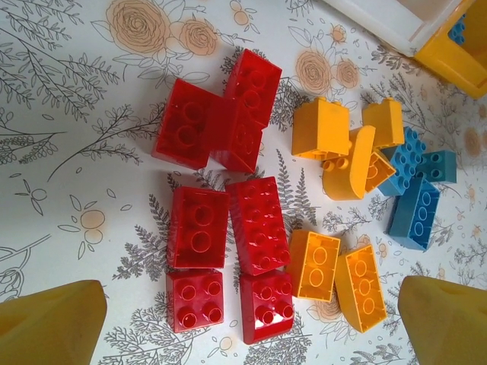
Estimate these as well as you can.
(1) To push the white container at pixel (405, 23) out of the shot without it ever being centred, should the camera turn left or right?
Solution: left
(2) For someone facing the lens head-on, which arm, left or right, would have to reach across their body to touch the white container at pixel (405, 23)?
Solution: right
